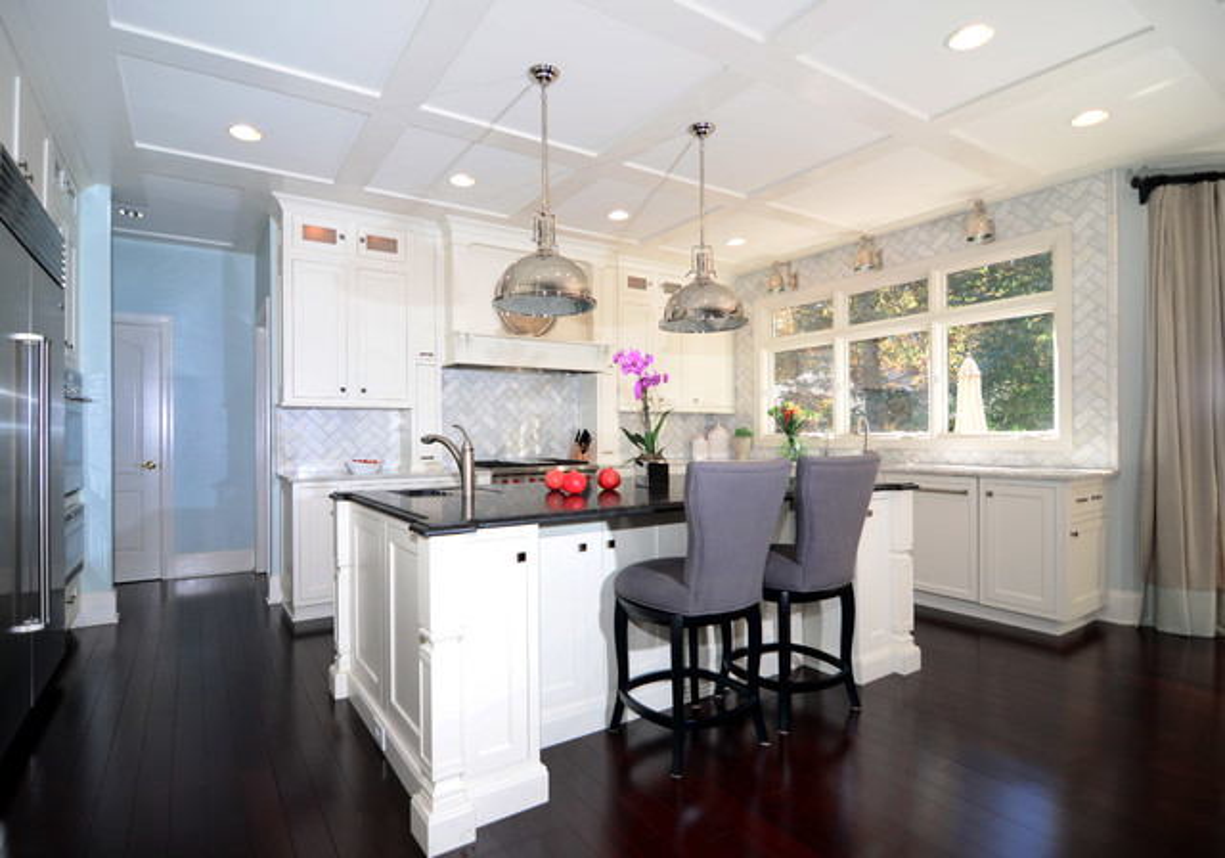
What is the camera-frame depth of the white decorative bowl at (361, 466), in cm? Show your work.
Edge pixels: (345, 466), (382, 466)
Actual size across the view ≈ 25.6 cm
Size in the image = 382 − 345 = 37 px
Focal length ≈ 650 px
Depth = focal length × actual size / size in the image = 650 × 25.6 / 37 = 449.7 cm
